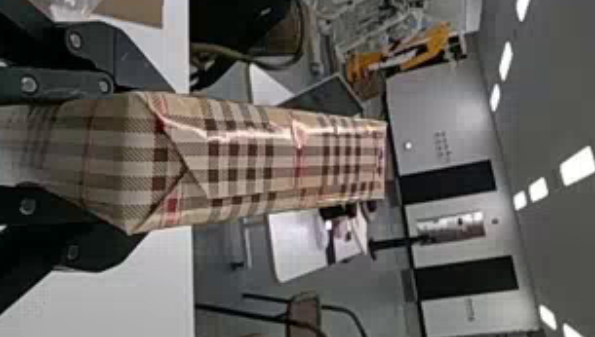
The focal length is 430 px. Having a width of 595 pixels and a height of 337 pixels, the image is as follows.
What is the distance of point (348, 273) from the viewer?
15.383ft

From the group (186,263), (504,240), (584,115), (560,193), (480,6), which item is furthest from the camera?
(504,240)

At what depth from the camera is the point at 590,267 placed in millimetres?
4742

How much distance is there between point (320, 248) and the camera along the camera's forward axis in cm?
143.5

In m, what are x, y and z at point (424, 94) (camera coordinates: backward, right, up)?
(-9.727, 3.020, 1.764)

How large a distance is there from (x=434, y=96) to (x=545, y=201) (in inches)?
160.99

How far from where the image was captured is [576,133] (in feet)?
14.386

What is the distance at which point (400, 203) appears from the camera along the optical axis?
373.18 inches

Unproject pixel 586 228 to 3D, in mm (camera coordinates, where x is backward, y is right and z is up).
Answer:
(-4645, 3389, -721)

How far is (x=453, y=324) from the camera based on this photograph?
28.743ft

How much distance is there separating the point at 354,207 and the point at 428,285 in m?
8.330

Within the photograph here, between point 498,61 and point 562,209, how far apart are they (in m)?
3.408

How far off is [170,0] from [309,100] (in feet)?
1.994

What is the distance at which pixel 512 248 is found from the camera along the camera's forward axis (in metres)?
8.650

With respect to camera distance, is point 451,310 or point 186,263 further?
point 451,310

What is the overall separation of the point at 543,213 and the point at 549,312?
7.405 feet

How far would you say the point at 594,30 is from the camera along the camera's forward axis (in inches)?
135.42

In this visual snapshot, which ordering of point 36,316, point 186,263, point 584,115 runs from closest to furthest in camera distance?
1. point 36,316
2. point 186,263
3. point 584,115

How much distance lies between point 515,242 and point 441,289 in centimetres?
187.4

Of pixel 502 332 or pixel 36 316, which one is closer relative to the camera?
pixel 36 316

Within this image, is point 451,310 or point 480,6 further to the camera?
point 451,310

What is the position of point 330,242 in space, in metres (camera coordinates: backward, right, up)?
(-1.524, 0.122, -0.263)

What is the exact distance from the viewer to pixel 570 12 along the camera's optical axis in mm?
3849
